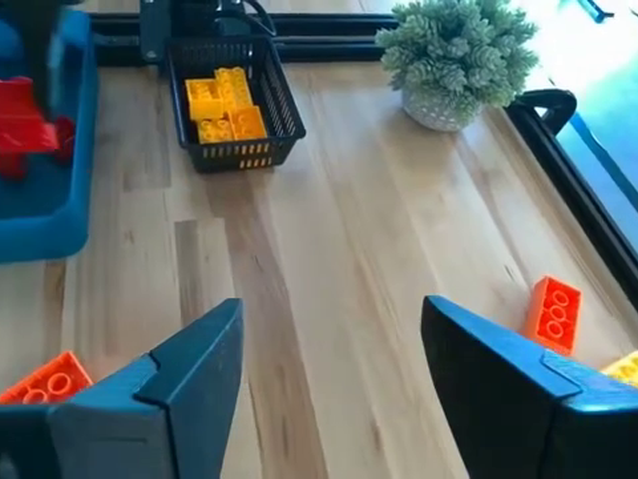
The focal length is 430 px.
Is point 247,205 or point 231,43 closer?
point 247,205

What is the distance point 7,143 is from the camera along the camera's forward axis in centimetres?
22.3

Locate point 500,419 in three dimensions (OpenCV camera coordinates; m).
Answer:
(0.031, 0.031, 0.075)

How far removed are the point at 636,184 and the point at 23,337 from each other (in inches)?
88.03

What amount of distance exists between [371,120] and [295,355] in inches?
11.46

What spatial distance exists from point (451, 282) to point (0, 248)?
37.0cm

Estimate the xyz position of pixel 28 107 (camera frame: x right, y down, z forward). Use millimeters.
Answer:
(-148, -67, 211)

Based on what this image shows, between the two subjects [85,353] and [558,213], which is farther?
[558,213]

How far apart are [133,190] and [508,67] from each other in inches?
14.79

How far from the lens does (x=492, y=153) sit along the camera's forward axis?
1.654ft

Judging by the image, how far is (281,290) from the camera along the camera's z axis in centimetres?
36.4

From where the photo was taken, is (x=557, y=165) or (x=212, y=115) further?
(x=557, y=165)

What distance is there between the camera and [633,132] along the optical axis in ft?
6.812

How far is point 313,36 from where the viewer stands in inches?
21.63

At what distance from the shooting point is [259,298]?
0.356 metres

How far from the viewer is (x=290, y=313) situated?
354 millimetres

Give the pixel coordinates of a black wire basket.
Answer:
(225, 109)

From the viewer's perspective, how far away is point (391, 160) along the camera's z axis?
0.470 metres
